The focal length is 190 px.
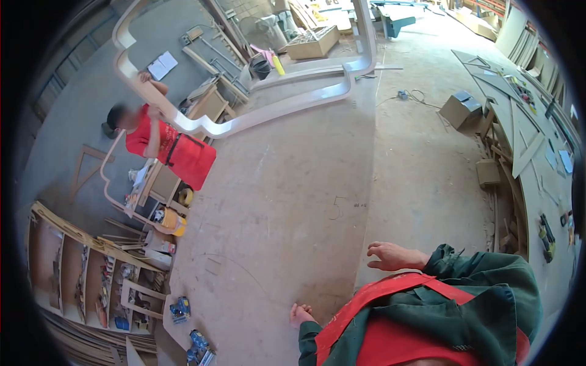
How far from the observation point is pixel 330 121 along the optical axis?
1.01 metres

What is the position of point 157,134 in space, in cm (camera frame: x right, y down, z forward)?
(-97.6, -38.6, 96.9)

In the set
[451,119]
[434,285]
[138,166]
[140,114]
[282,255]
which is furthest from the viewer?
[138,166]

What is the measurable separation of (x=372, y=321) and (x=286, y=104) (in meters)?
1.28

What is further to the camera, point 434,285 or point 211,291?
point 211,291

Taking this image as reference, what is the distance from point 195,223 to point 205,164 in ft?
2.50

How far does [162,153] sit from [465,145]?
3.02 metres

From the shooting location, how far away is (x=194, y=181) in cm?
148.7

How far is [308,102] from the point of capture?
3.768 feet

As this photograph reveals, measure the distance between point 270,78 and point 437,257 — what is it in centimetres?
183.1

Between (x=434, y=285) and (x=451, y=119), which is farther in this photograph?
(x=451, y=119)

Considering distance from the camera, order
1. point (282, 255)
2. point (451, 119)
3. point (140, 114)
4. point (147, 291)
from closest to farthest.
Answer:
point (282, 255) < point (140, 114) < point (147, 291) < point (451, 119)

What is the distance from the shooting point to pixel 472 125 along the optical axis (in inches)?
56.02

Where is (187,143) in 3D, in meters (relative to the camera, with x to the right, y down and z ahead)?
(-0.943, -0.394, 1.344)

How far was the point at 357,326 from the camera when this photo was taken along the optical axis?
23.5 cm

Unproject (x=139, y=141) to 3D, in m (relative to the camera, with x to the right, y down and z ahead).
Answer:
(-1.137, -0.348, 0.937)

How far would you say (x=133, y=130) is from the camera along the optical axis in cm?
90.5

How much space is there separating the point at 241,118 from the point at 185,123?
1.433 ft

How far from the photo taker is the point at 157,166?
1.66m

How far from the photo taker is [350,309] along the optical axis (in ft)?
1.12

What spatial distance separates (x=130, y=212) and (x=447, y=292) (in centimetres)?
237.0

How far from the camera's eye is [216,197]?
100.1 cm

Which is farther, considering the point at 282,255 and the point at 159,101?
the point at 159,101
